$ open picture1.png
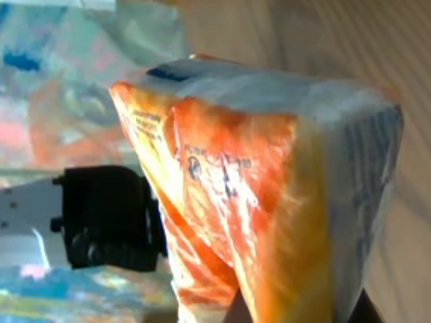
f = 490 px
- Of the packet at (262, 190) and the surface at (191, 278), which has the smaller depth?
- The packet at (262, 190).
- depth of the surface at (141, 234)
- 453 millimetres.
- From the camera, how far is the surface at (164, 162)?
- 92 millimetres.
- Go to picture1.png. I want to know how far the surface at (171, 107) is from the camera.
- 84 millimetres.
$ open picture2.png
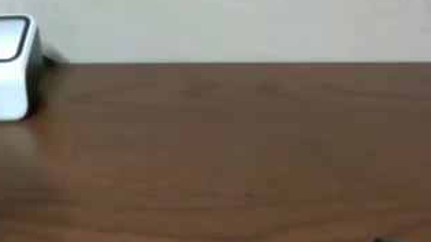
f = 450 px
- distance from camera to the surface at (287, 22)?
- 580 millimetres.
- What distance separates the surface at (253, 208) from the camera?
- 359 millimetres.
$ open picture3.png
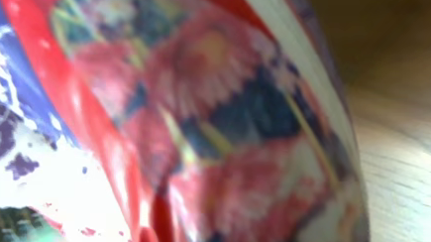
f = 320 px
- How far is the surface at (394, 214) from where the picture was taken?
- 162 millimetres.
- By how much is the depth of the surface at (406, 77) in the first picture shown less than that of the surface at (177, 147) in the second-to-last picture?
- 195 millimetres.
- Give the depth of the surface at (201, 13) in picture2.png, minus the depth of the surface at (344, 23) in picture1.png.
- 272 millimetres.
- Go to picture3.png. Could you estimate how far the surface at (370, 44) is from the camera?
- 143 millimetres.
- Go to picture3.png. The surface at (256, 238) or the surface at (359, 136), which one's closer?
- The surface at (256, 238).
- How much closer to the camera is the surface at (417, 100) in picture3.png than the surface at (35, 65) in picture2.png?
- 355 millimetres.
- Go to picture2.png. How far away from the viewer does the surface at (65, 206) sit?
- 346 millimetres.
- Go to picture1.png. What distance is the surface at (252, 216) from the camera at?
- 70 millimetres.
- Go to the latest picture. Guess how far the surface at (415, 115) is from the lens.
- 137 millimetres.
